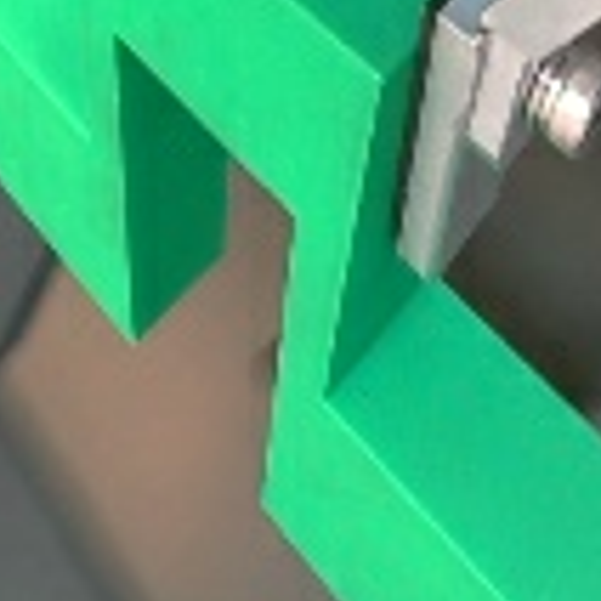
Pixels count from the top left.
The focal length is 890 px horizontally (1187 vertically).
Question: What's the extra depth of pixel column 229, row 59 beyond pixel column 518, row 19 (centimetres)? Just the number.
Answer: 2.9

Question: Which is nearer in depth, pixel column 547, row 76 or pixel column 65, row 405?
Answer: pixel column 547, row 76

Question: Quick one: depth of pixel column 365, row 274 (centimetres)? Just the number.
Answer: 13.9

